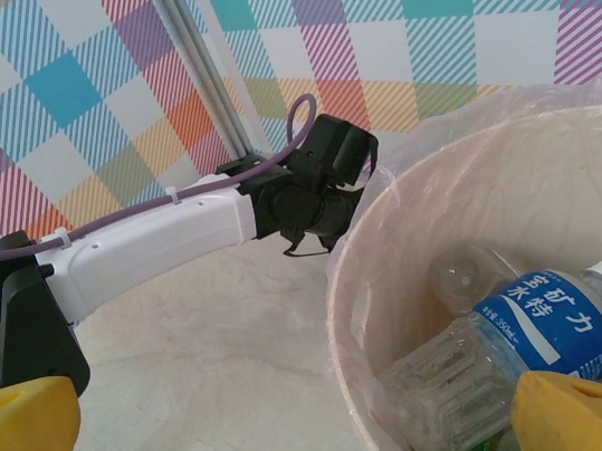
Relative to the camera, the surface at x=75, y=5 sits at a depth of 66.5 cm.
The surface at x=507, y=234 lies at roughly 33.6 cm from the camera.
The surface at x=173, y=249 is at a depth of 36.5 cm.
